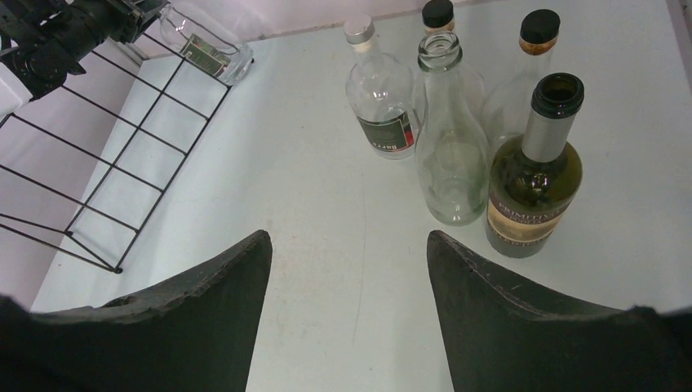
Suppose the dark green bottle near (x=537, y=162) and a cup placed at the exact middle of the image trade positions. Which way does the cup travel, left or right?
right
If tape were laid horizontally from the left edge of the picture, which would it reach using less tape, the dark green bottle near (x=537, y=162) or the grey cap near (x=359, y=28)?
the grey cap
If the gripper slid straight sideways into the black cap near (x=541, y=20), which side of the black cap near (x=541, y=20), as the camera sees it, would take the hit, left or right?
left
Numbering them 1 and 2 from the left in this photo, which gets number 1, the grey cap near (x=359, y=28) or the black cap near (x=541, y=20)?
the grey cap
Would swinging the camera right bring the rounded cap near (x=558, y=93) closer to the middle of the image?
yes
